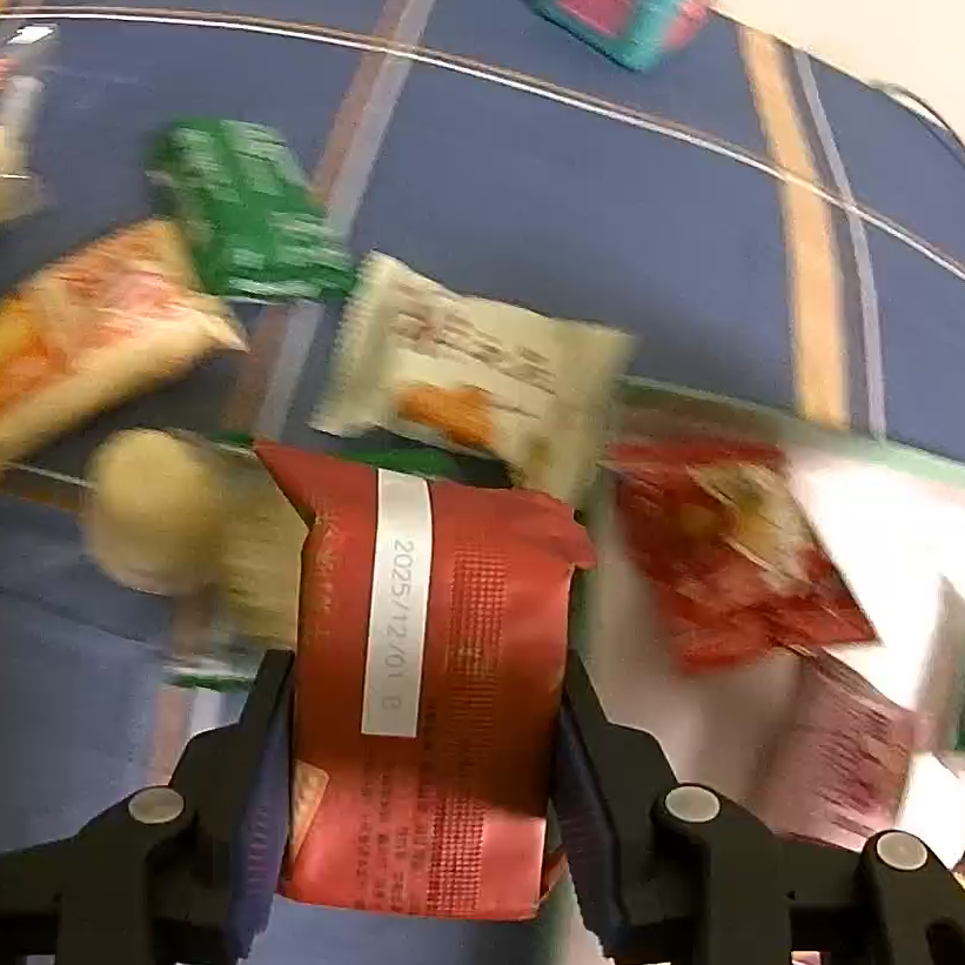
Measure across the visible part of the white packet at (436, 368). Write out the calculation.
True size ≈ 8.9 cm
Opposite edges: (337, 338), (609, 421)
Size in pixels = √((609 − 337)² + (421 − 338)²) = 284 px
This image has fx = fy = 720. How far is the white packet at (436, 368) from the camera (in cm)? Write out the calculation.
Depth = focal length × true size / size in pixels = 720 × 8.9 / 284 = 22.6 cm
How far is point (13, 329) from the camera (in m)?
0.185
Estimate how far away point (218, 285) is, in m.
0.207
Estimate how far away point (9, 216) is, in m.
0.210
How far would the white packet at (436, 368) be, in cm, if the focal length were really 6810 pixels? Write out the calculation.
Depth = focal length × true size / size in pixels = 6810 × 8.9 / 284 = 213.4 cm
